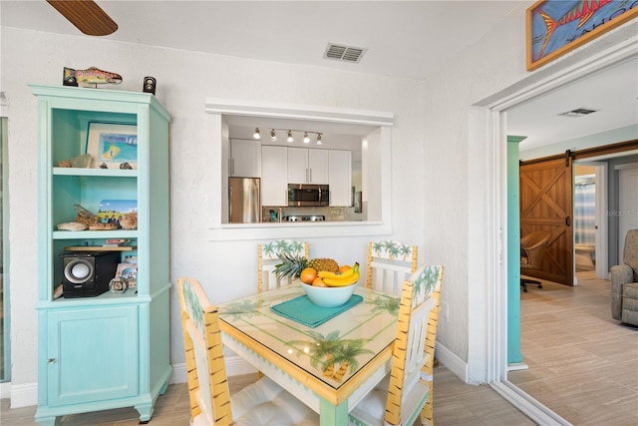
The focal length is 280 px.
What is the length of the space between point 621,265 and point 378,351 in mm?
3944

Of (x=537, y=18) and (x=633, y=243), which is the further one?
(x=633, y=243)

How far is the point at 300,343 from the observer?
110 centimetres

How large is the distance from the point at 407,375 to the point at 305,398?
439 mm

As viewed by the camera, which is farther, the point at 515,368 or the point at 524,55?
the point at 515,368

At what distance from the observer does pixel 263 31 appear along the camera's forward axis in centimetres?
192

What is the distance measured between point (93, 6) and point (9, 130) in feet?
4.66

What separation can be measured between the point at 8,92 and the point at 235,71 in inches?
59.1

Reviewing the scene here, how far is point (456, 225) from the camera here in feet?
7.32

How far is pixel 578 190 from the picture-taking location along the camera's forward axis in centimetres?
561

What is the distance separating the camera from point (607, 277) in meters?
4.95

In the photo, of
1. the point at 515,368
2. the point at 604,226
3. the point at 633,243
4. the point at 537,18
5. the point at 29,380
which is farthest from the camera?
the point at 604,226

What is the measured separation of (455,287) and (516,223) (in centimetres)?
73

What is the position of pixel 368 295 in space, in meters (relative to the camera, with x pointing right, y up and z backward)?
(0.30, -0.51, -1.74)

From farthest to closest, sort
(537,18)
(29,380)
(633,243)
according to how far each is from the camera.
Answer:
(633,243) → (29,380) → (537,18)

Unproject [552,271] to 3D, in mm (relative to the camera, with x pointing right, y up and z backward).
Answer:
(4146, -1043, -5004)

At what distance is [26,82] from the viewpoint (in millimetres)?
1919

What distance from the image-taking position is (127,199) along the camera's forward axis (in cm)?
202

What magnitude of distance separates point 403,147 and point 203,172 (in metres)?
1.76

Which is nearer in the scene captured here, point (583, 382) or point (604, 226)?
point (583, 382)

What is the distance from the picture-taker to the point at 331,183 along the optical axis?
511cm

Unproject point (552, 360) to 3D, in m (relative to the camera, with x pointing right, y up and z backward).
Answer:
(1.98, -1.25, -2.39)

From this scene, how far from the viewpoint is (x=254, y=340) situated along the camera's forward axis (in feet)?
3.69
